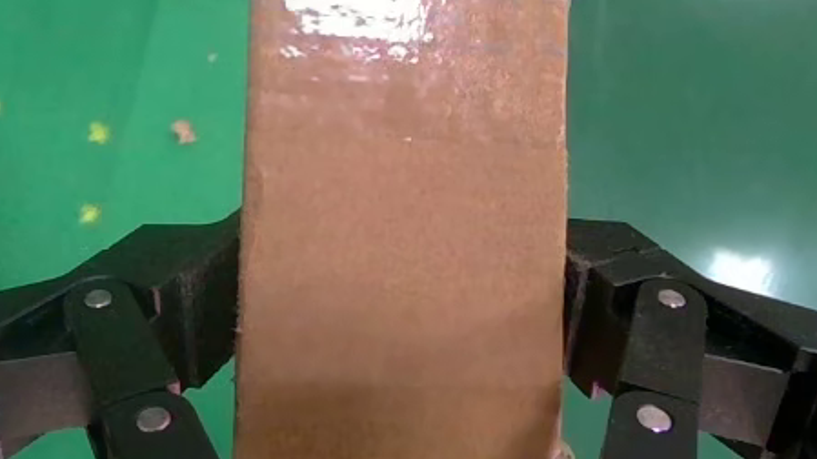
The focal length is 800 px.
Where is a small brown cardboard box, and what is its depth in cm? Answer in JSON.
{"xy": [404, 193], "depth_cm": 12.2}
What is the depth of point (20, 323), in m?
0.108
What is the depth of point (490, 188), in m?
0.123
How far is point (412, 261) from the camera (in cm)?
12.3
